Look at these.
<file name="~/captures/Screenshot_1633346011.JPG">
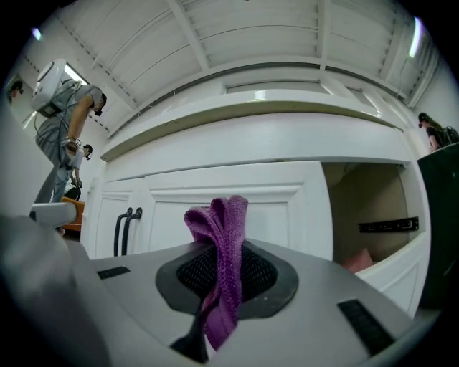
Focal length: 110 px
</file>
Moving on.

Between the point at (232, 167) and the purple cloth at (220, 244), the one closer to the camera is the purple cloth at (220, 244).
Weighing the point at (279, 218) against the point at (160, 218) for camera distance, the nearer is the point at (279, 218).
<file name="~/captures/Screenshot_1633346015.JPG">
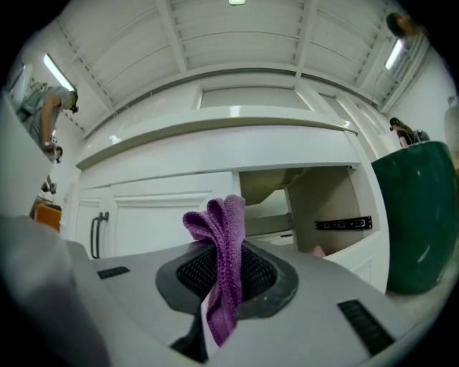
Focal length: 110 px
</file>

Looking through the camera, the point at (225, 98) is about 53.5 inches away.
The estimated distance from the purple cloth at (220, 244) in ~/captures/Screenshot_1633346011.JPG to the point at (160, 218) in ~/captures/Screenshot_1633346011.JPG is 4.6 inches.
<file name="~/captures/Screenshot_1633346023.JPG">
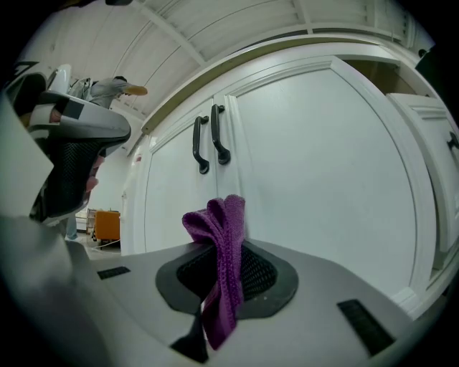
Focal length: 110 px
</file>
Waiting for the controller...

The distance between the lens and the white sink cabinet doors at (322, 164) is 3.6 inches.
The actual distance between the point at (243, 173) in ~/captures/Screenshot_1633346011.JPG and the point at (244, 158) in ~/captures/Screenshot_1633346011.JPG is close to 0.9 inches.
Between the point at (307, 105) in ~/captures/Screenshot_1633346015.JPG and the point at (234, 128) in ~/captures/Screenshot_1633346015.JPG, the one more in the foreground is the point at (234, 128) in ~/captures/Screenshot_1633346015.JPG.
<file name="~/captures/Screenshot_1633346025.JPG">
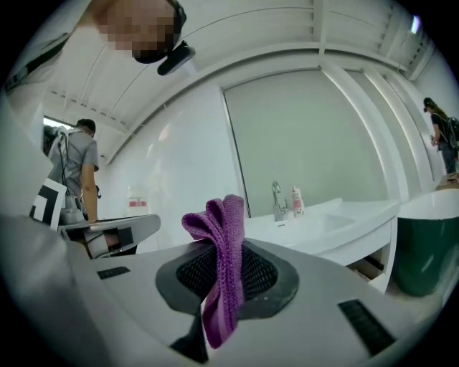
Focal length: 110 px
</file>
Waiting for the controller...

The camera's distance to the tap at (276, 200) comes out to 27.7 inches.
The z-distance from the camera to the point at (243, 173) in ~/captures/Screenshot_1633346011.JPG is 5.2 inches.
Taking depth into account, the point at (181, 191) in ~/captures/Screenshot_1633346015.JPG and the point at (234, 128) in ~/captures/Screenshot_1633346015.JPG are 6.0 inches apart.
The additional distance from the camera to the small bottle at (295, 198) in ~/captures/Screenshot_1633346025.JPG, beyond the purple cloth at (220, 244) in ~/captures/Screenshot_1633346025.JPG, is 22.8 inches.
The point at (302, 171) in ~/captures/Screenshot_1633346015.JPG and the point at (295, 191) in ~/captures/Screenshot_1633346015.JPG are 5.4 inches apart.
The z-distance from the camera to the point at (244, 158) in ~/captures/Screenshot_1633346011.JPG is 5.5 inches.
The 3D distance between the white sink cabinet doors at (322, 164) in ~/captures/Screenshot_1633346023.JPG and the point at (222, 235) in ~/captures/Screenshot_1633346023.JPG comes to 4.8 inches.
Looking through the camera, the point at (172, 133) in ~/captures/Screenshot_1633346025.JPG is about 52.5 inches away.
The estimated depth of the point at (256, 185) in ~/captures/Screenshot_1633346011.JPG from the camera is 4.9 inches.
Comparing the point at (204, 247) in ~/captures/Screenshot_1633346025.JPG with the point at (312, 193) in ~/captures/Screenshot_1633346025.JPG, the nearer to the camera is the point at (204, 247) in ~/captures/Screenshot_1633346025.JPG.
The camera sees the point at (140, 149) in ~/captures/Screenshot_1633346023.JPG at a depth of 42.6 inches.
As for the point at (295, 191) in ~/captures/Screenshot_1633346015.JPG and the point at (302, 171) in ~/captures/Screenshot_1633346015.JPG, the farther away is the point at (295, 191) in ~/captures/Screenshot_1633346015.JPG.
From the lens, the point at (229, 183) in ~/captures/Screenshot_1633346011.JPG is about 5.2 inches away.
